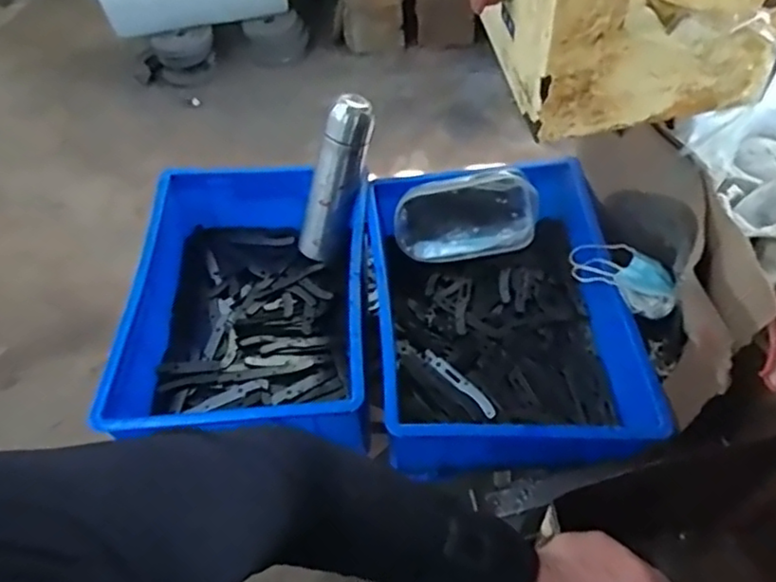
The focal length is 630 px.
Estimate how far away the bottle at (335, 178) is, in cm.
87.7
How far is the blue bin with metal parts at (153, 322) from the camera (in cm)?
84.0
